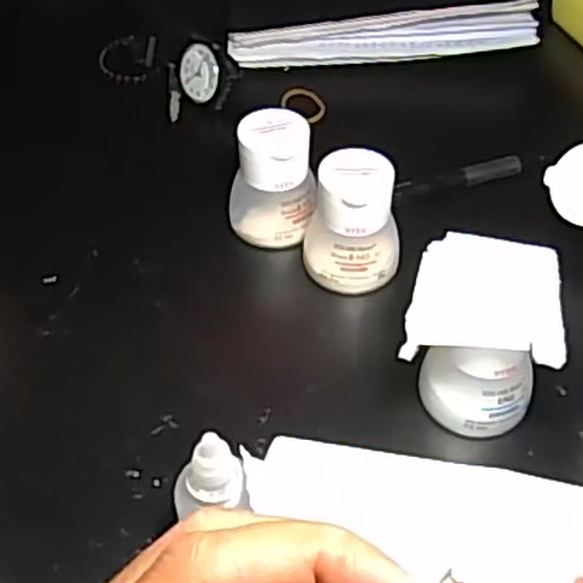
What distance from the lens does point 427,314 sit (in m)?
0.337

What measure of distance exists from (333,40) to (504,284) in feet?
0.896

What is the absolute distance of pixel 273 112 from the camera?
16.75 inches

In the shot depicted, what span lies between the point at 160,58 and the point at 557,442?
35.4 centimetres

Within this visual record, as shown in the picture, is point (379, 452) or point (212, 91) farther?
point (212, 91)

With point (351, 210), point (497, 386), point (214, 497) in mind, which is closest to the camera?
point (214, 497)

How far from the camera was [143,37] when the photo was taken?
56.1cm

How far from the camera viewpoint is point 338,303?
421 millimetres

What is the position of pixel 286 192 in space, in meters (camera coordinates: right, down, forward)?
(-0.002, -0.052, 0.435)

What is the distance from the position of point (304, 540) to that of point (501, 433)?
0.234m

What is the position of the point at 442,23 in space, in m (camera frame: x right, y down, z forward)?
(0.103, -0.181, 0.548)

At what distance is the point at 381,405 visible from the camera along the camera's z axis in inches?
15.14

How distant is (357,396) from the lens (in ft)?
1.273

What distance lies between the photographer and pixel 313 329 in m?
0.411

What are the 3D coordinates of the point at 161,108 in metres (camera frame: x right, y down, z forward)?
(-0.083, -0.118, 0.531)

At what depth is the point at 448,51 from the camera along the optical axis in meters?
0.556

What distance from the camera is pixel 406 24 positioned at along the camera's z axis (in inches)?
21.52

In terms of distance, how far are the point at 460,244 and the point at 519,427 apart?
90mm

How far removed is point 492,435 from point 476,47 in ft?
0.986

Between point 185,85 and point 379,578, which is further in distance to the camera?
point 185,85

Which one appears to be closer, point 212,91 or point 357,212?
point 357,212

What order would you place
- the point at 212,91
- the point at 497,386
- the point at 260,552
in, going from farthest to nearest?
the point at 212,91 > the point at 497,386 > the point at 260,552

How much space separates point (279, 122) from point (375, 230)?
0.076m
